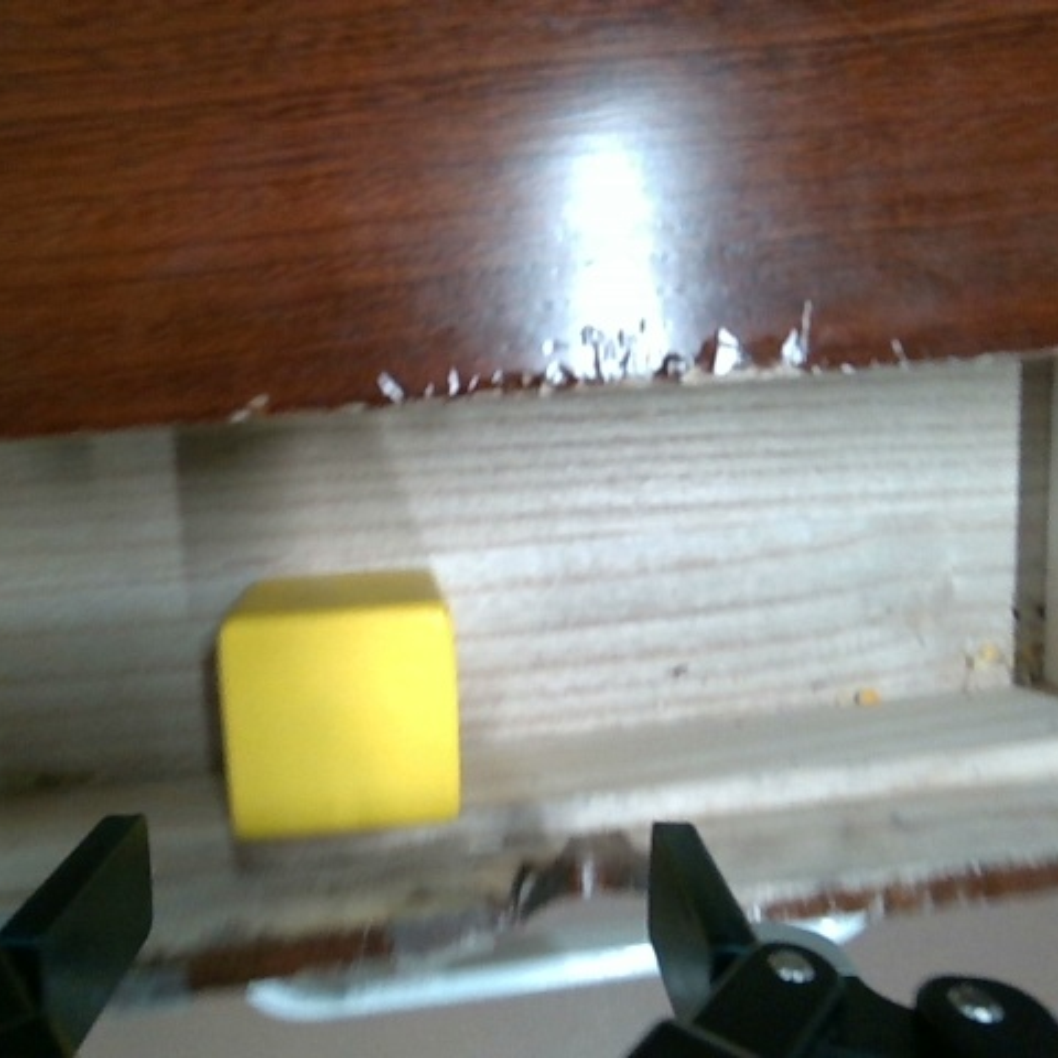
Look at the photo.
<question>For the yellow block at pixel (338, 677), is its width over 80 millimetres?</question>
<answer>no</answer>
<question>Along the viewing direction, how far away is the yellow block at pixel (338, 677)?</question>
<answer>189 millimetres</answer>
